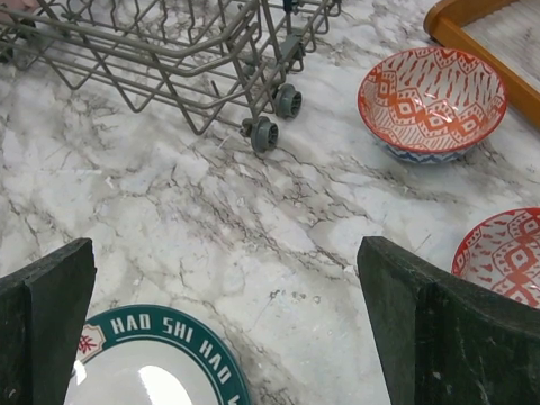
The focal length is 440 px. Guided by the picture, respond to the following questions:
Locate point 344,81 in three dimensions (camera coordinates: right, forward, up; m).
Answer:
(0.081, 0.480, 0.131)

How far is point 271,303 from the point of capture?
14.70 inches

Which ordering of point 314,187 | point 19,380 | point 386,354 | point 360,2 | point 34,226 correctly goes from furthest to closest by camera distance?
point 360,2, point 34,226, point 314,187, point 386,354, point 19,380

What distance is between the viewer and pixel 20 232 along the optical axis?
1.532ft

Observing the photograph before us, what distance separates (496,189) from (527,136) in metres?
0.064

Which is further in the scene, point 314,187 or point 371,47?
point 371,47

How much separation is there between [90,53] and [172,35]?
125mm

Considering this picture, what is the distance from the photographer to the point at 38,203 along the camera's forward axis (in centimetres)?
48.2

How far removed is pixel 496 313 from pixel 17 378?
0.327ft

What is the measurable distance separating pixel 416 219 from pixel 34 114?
0.489m

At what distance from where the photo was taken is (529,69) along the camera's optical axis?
43.9 cm

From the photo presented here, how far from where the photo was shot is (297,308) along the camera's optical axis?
36.7 cm

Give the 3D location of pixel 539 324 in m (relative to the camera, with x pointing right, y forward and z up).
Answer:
(0.045, 0.076, -0.020)

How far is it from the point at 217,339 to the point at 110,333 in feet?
0.317

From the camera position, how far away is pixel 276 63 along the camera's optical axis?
407 mm

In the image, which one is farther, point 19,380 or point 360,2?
point 360,2

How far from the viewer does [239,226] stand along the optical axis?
16.40 inches

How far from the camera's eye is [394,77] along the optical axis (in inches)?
16.40

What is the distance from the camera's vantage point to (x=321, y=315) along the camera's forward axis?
0.360 meters

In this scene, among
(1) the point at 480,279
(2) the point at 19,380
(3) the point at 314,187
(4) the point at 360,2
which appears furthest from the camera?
(4) the point at 360,2

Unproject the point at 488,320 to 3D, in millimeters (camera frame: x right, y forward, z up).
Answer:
(38, 79, -20)

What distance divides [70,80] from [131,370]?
0.411 metres

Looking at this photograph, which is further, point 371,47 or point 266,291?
point 371,47
